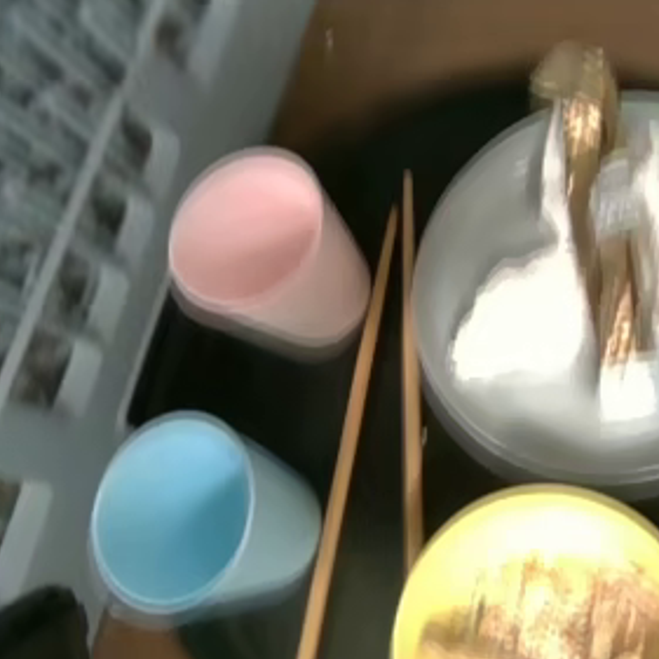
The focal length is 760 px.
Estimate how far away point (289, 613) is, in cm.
36.6
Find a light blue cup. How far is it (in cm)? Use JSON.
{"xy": [207, 512], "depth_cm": 35.4}
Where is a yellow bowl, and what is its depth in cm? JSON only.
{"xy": [552, 519], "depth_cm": 31.8}
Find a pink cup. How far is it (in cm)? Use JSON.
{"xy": [266, 256], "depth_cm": 37.3}
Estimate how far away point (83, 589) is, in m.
0.39
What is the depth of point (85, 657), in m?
0.10
